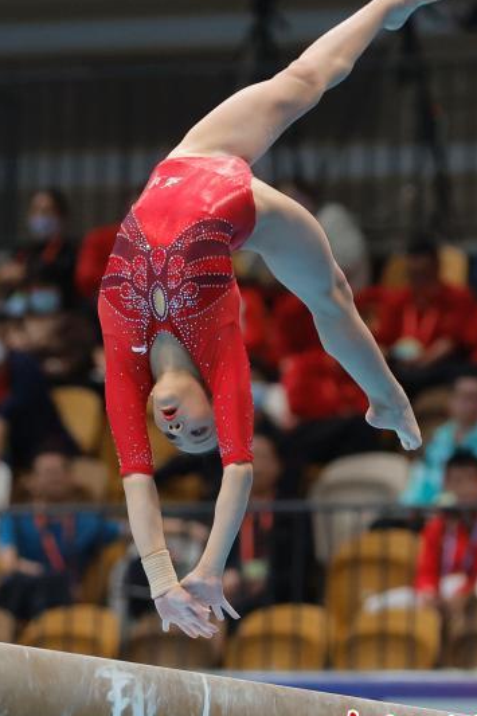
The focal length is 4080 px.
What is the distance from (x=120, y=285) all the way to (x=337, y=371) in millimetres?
9279

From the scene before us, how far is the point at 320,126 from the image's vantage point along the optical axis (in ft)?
75.9

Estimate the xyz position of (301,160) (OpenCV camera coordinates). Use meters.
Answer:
(0.35, -1.08, 22.35)

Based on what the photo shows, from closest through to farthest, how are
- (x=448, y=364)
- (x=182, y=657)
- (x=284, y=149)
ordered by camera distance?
(x=182, y=657) → (x=448, y=364) → (x=284, y=149)

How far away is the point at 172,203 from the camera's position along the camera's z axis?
9497mm

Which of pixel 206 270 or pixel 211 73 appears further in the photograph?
pixel 211 73

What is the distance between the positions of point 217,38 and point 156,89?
2.94 feet

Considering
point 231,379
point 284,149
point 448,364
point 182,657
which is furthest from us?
point 284,149

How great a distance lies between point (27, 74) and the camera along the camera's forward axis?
22.2 metres

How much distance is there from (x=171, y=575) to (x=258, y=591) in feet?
22.8

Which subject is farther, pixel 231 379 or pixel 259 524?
pixel 259 524

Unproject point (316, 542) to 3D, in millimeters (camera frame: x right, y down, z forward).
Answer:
(324, 766, 16992)

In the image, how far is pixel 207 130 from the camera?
10.0 meters

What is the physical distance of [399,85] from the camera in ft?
68.8

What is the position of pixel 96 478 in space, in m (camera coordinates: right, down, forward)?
(-0.63, 0.53, 18.03)

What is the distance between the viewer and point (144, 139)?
23.5 metres

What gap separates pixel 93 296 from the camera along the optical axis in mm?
20496

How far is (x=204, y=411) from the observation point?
30.8 ft

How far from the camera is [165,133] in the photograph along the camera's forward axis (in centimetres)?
2307

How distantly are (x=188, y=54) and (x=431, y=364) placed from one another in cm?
625

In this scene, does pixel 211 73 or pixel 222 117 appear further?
pixel 211 73

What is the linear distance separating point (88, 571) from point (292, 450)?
116cm

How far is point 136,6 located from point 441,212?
3.81 meters
